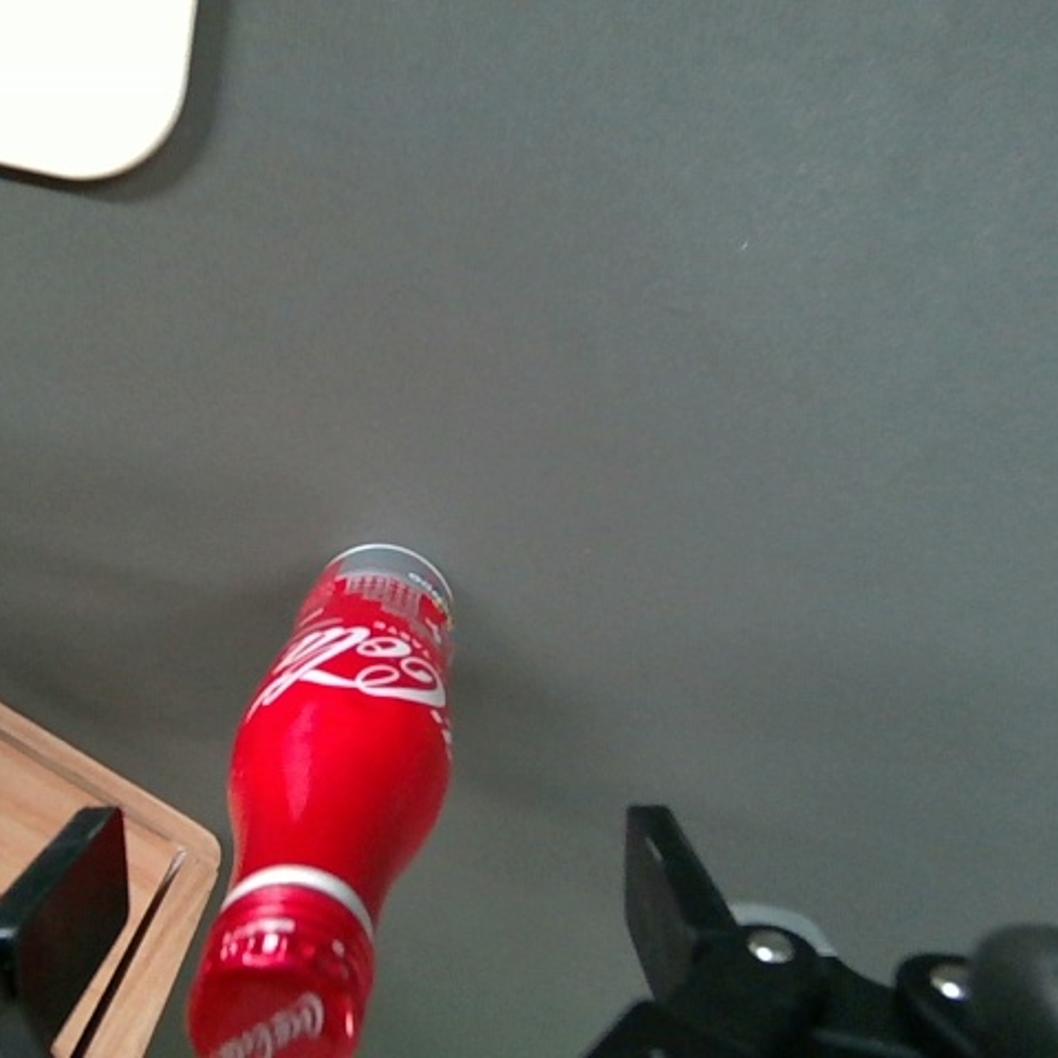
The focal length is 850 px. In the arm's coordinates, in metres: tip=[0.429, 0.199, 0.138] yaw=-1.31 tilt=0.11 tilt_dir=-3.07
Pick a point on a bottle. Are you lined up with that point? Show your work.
Bottle: pixel (333, 818)
Spot straight below the gripper: (376, 761)
Gap right in the picture ≈ -0.007 m
Gap up in the picture ≈ -0.004 m
Picture right, in the arm's axes = (cos(yaw), sin(yaw)) = (cos(-1.31), sin(-1.31)) = (0.258, -0.966)
Picture up, in the arm's axes = (-sin(yaw), cos(yaw)) = (0.966, 0.258)
Move = gap right · picture right + gap up · picture up = -0.007 · (0.258, -0.966) + (-0.004) · (0.966, 0.258) = (-0.006, 0.006) m
New position = tip + move = (0.429, 0.199) + (-0.006, 0.006) = (0.423, 0.205) m
Length of the move = √((-0.006)² + 0.006²) = 0.008 m
Lined up (within 0.02 m)? 0.008 < 0.02, so yes
